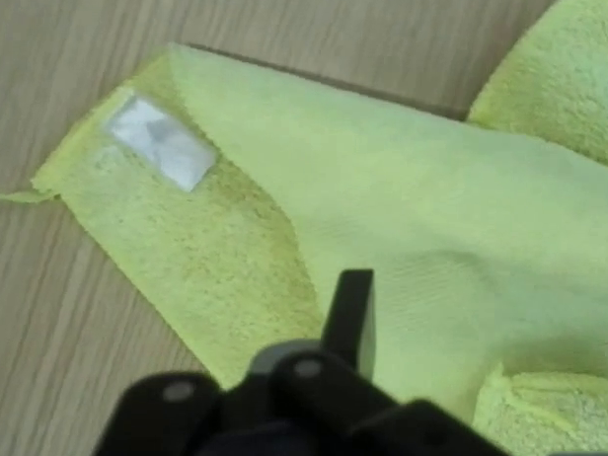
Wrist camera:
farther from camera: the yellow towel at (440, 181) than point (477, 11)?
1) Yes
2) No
2
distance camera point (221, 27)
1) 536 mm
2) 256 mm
2
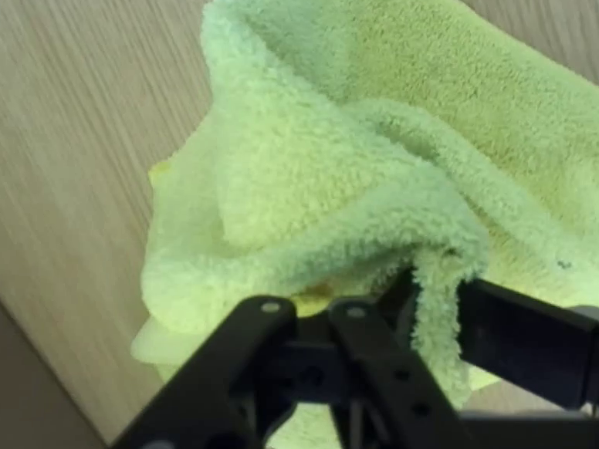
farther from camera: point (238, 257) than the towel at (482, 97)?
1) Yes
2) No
2
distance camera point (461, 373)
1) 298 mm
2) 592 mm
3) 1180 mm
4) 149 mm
4
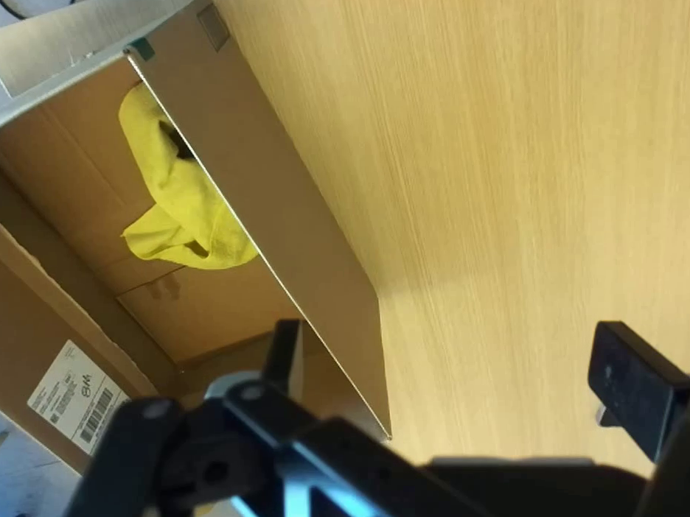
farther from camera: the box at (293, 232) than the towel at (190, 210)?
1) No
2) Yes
1
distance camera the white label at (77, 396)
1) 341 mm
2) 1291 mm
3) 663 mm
3
